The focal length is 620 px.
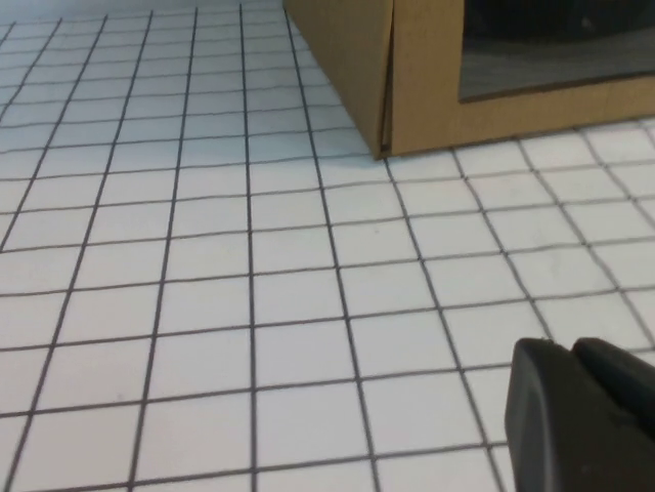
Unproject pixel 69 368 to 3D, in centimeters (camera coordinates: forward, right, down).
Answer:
(28.3, -11.4, 5.2)

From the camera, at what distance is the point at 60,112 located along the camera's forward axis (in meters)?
0.476

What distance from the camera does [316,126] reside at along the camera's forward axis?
0.456 meters

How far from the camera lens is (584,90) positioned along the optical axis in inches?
16.52

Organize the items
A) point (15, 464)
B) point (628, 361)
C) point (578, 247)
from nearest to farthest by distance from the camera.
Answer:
point (628, 361) < point (15, 464) < point (578, 247)

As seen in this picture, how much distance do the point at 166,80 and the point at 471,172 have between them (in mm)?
269

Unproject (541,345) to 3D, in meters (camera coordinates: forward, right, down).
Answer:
(0.113, 0.040, 0.017)

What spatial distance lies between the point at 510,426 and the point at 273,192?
0.958ft

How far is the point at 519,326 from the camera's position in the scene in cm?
30.4

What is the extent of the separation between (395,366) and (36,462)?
15.4 centimetres

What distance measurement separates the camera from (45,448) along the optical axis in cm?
25.1

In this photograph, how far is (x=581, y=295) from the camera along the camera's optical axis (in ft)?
1.049

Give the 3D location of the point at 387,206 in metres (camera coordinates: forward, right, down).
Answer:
(0.380, 0.041, -0.029)

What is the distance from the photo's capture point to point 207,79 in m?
0.520

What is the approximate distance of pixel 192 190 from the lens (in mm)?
394

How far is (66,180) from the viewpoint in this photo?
40.2 cm

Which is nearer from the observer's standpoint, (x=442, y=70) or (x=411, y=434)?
(x=411, y=434)

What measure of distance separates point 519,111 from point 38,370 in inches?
12.87

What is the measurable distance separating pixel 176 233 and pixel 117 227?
0.118 feet

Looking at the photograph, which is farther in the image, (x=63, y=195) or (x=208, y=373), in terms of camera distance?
(x=63, y=195)

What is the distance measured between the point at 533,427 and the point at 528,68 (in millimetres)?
363

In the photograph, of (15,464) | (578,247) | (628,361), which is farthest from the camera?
(578,247)
